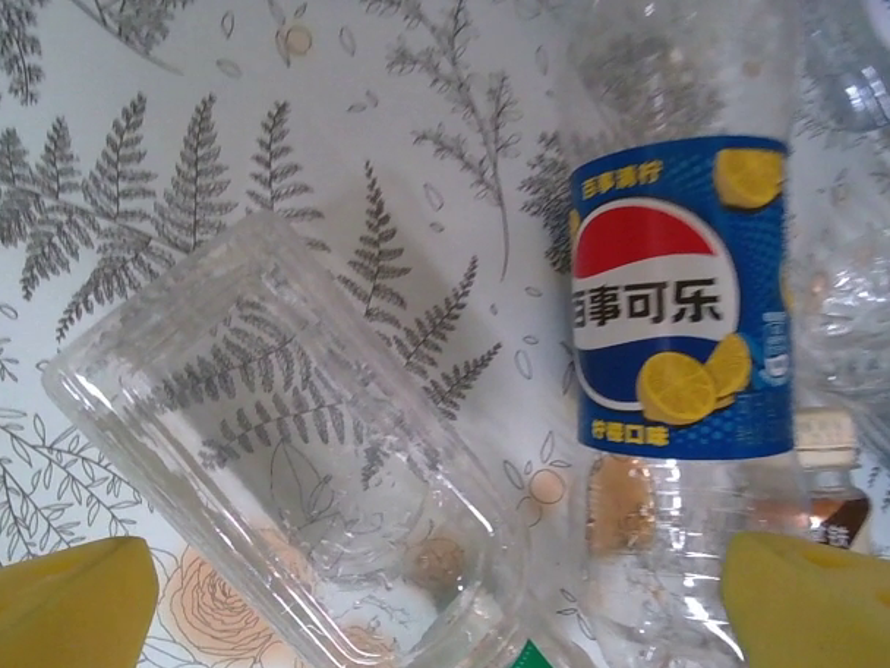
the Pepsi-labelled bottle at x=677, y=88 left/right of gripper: Right
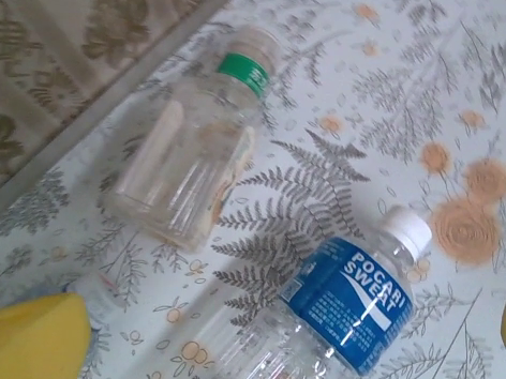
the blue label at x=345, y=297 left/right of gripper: Right
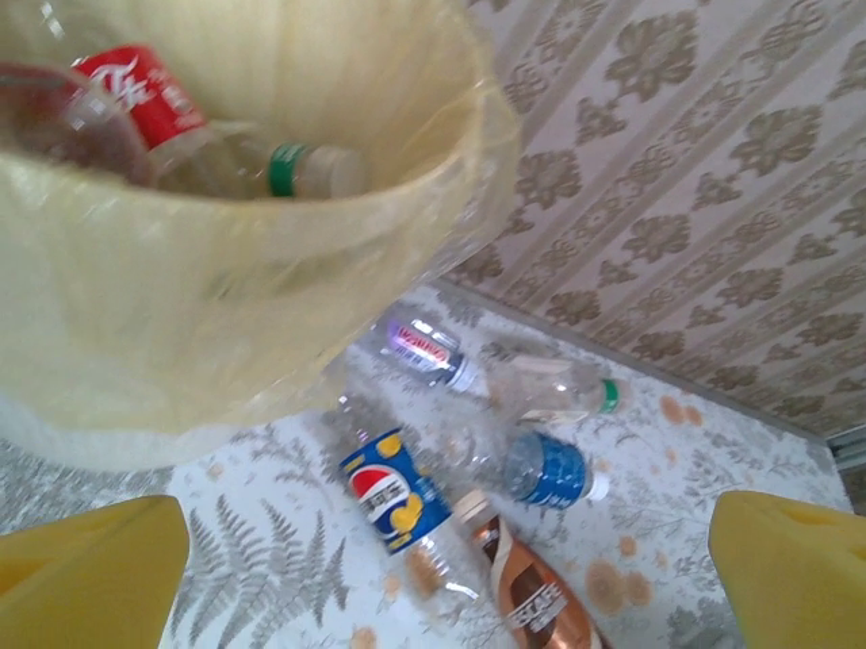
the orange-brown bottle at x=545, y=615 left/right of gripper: Right
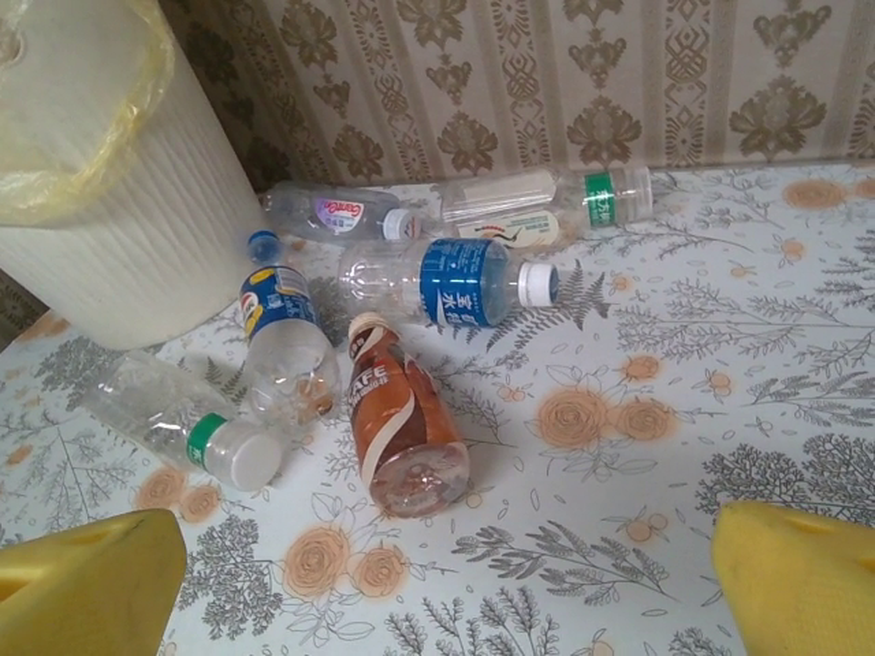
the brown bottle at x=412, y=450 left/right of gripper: Left
